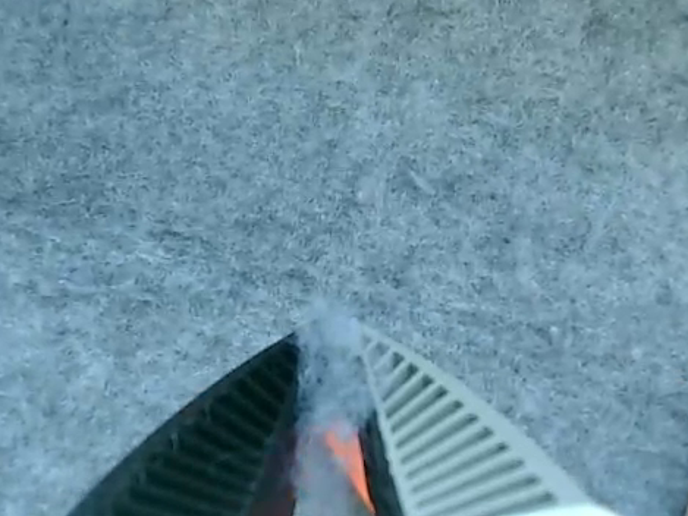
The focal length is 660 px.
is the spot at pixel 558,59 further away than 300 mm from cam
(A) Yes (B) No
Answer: B
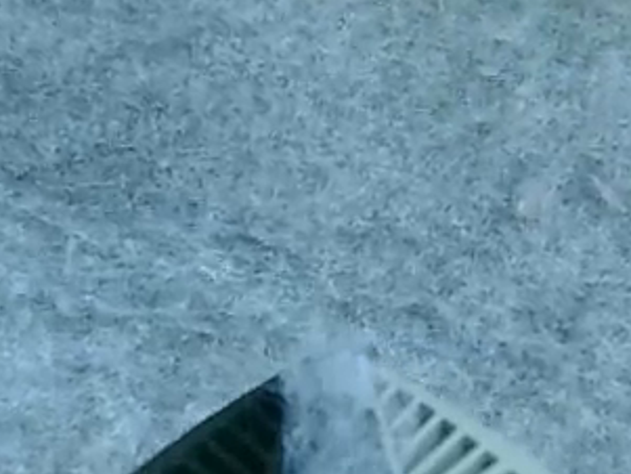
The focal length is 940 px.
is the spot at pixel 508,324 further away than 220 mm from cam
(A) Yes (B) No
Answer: B
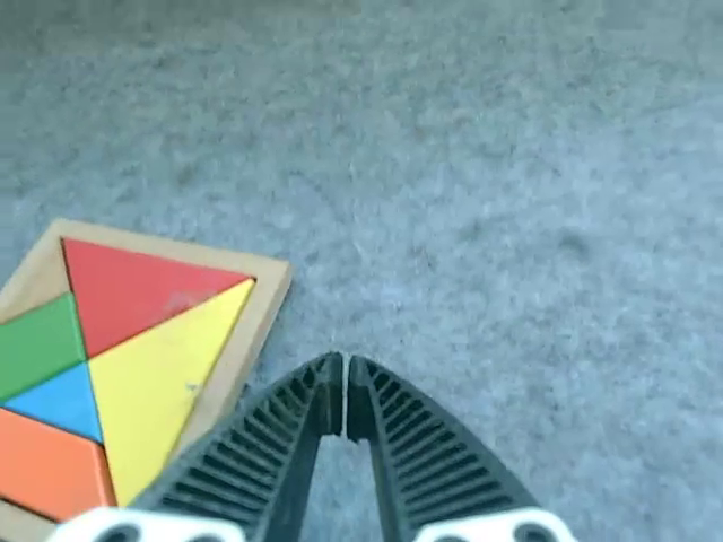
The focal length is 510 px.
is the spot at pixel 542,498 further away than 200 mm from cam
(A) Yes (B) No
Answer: B
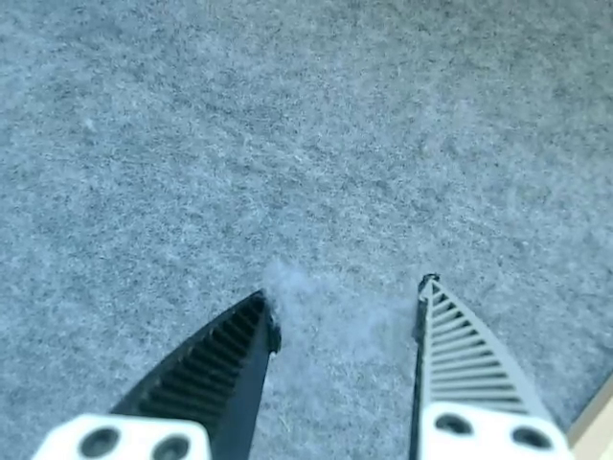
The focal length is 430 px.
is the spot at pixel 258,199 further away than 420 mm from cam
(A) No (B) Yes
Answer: A
